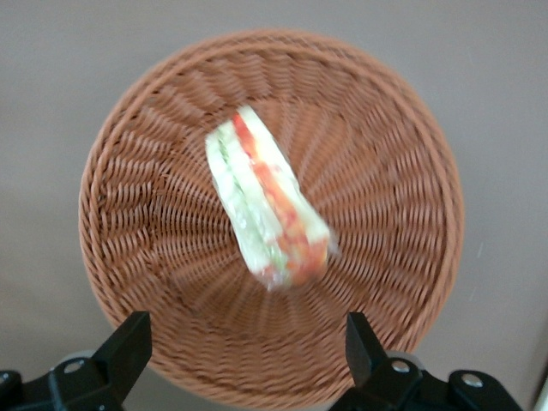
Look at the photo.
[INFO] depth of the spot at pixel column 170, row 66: 24.1 cm
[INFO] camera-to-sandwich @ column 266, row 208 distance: 18.2 cm
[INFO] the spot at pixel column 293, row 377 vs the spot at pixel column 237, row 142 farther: The spot at pixel column 293, row 377
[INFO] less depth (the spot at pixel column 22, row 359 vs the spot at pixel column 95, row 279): The spot at pixel column 95, row 279
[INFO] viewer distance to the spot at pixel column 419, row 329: 25.7 cm
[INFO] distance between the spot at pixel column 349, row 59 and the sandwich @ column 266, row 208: 13.2 cm
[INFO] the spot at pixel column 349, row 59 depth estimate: 23.6 cm
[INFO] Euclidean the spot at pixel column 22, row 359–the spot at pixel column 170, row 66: 32.3 cm
